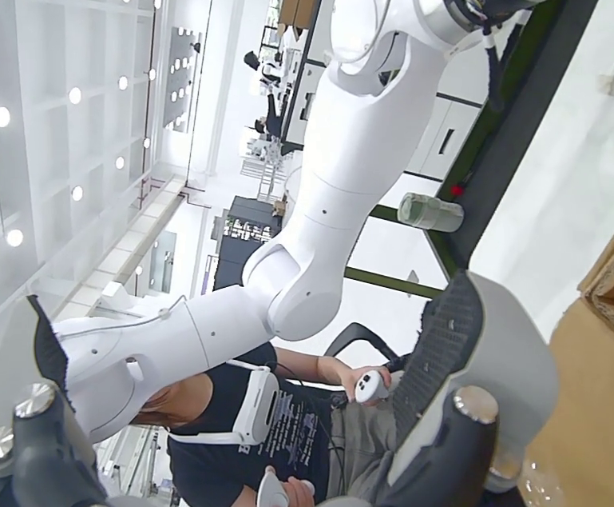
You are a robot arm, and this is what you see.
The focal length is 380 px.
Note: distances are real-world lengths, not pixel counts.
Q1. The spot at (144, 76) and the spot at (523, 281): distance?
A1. Approx. 7531 millimeters.

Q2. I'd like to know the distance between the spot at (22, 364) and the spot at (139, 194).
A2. Approx. 7441 millimeters.

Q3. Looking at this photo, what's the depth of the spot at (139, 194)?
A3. Approx. 6762 millimeters.

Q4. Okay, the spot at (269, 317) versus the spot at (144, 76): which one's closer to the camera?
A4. The spot at (269, 317).

